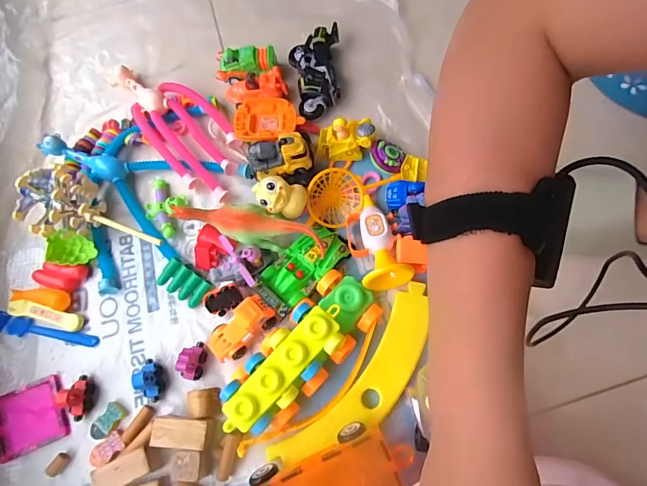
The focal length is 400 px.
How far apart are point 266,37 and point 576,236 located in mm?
552

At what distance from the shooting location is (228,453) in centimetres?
45.5

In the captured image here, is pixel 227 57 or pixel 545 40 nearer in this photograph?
pixel 545 40

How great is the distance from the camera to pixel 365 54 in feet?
2.08

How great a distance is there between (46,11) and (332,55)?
509mm

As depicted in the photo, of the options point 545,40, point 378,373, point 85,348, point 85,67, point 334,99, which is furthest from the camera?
point 85,67

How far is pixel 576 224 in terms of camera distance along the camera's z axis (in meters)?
0.47

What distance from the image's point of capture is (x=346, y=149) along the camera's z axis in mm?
545

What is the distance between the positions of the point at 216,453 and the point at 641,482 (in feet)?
1.51

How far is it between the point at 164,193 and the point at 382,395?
392mm

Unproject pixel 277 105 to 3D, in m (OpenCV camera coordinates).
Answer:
(-0.065, -0.196, 0.579)

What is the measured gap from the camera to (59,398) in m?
0.47

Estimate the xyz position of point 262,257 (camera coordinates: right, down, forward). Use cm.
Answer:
(-7.5, 1.8, 51.2)

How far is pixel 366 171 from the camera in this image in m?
0.56

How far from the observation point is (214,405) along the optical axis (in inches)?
18.60

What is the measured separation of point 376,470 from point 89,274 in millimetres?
431

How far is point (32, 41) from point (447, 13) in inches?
26.49

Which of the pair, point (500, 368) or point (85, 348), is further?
point (85, 348)

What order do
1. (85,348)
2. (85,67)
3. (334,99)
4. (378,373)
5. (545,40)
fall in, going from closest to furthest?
(545,40)
(378,373)
(85,348)
(334,99)
(85,67)

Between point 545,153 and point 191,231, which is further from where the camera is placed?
point 191,231

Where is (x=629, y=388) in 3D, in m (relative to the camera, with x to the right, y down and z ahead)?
(0.353, 0.167, 0.449)

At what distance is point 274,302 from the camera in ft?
1.57

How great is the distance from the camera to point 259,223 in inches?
18.92
